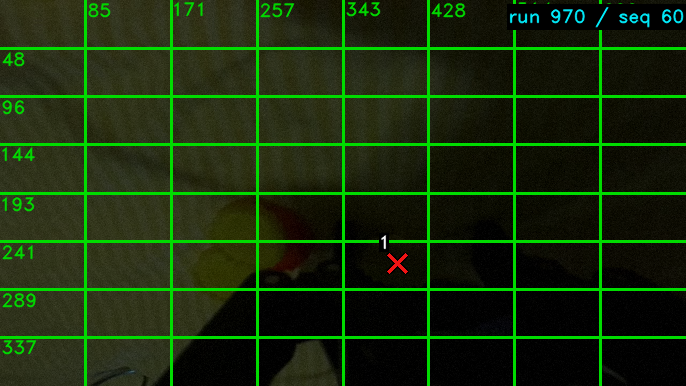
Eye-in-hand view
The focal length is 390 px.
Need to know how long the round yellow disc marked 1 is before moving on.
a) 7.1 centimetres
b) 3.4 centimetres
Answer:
b) 3.4 centimetres
